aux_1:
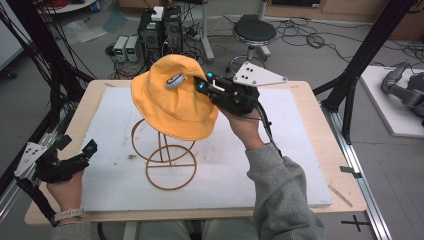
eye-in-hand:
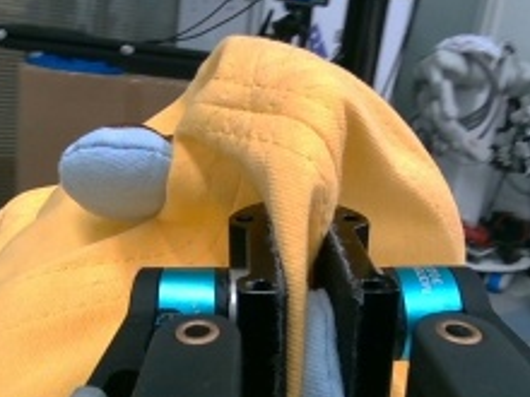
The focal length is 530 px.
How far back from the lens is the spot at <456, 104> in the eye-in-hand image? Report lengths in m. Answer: 2.82
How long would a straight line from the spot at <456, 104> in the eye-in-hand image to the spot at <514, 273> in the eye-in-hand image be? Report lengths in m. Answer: 0.98
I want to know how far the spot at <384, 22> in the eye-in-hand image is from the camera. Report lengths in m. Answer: 1.35
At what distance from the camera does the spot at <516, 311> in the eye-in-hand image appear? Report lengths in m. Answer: 2.60
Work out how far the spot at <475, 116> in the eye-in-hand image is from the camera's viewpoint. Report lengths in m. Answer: 2.88
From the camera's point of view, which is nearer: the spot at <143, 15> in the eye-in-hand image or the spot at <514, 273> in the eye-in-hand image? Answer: spot at <143, 15> in the eye-in-hand image
